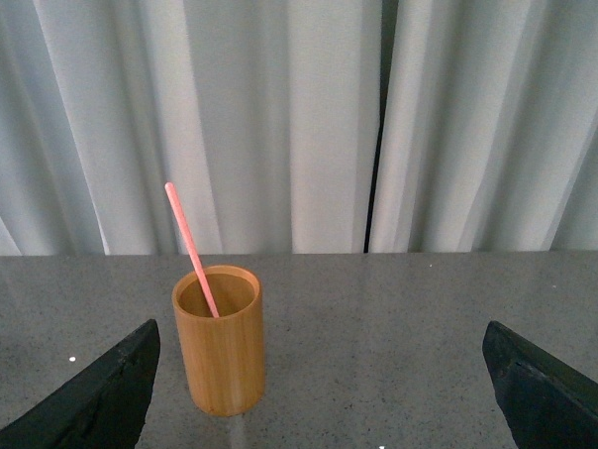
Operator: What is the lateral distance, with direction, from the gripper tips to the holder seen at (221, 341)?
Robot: 6.0 cm to the left
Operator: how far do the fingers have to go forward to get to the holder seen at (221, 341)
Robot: 17.5 cm
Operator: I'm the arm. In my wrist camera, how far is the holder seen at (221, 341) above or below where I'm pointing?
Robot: 17.3 cm down
